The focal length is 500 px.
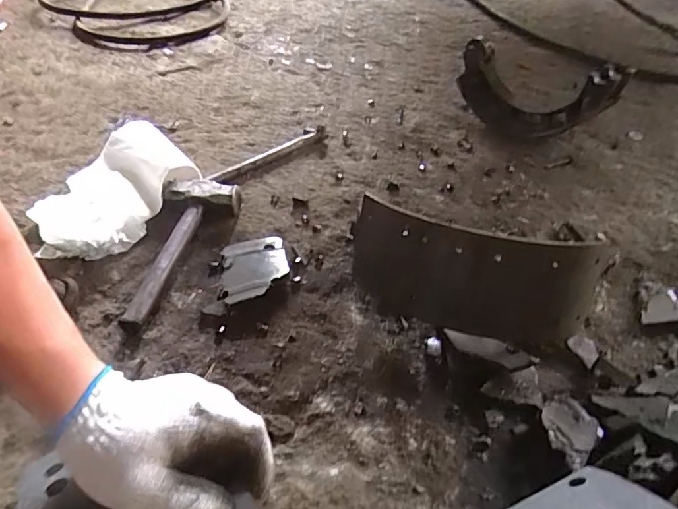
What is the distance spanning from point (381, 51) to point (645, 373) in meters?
1.17

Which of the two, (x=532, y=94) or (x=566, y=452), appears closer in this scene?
(x=566, y=452)

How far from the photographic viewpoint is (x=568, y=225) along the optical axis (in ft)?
2.70

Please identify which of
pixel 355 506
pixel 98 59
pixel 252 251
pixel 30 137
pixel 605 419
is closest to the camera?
pixel 355 506

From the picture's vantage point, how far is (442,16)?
172.2 cm

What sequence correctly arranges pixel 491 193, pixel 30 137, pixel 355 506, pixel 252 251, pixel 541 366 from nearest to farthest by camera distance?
pixel 355 506
pixel 541 366
pixel 252 251
pixel 491 193
pixel 30 137

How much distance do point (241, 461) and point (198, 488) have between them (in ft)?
0.10

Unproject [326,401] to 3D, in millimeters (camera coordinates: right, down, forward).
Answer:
(-14, 172, 582)

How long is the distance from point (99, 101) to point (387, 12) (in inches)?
41.67

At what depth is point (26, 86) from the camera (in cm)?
127.9

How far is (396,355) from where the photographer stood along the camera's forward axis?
0.64 m

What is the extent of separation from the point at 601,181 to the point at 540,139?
176 mm

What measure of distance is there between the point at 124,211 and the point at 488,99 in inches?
32.36

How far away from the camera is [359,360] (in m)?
0.63

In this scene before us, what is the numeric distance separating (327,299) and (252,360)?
140 mm

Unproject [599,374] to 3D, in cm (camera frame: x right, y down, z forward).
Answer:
(32.1, 14.8, 61.3)

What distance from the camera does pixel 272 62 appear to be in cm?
140.8

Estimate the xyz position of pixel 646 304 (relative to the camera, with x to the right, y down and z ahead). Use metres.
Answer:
(0.442, 0.071, 0.714)

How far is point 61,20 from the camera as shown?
1.61 meters

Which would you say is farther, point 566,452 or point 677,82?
point 677,82

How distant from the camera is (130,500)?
296mm

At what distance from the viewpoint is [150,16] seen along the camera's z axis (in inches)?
67.74

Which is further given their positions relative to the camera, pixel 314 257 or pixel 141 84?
pixel 141 84
